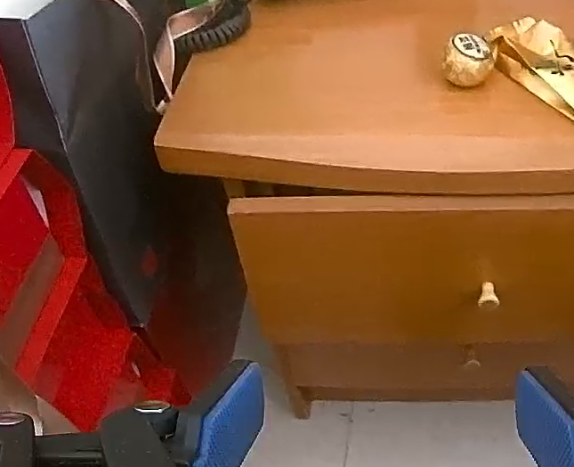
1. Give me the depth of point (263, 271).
About 19.5 inches from the camera.
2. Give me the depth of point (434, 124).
About 17.2 inches from the camera.
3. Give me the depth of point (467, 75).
About 17.4 inches from the camera.
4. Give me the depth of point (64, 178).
About 17.0 inches from the camera.
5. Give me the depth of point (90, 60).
About 16.6 inches from the camera.
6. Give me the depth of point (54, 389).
About 18.5 inches from the camera.
